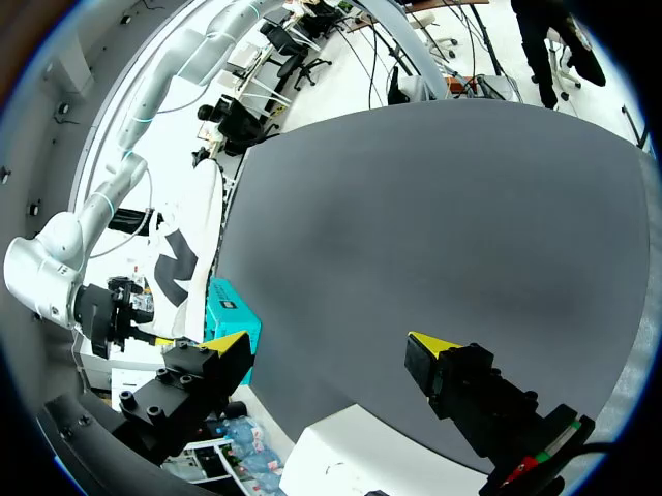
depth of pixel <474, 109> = 29.2 centimeters.
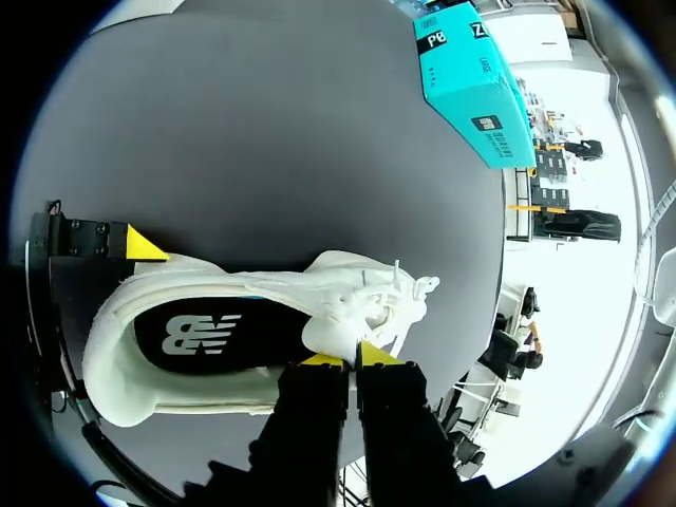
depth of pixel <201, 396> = 9.3 centimeters.
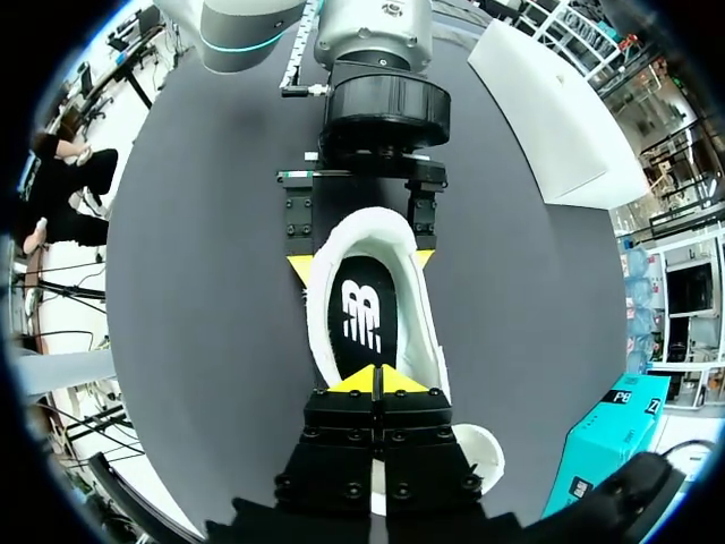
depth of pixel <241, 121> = 23.0 centimeters.
